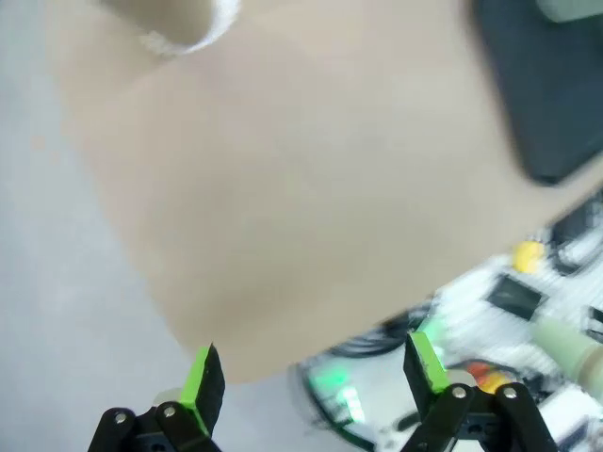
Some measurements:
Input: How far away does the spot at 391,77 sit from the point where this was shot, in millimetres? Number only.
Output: 309
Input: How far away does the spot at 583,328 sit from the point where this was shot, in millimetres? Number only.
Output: 605
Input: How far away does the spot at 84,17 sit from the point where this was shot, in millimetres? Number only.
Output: 267
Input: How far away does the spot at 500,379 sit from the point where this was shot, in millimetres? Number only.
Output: 525
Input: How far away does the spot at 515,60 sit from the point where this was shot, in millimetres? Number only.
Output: 307
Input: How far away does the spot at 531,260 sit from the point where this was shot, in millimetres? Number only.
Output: 533
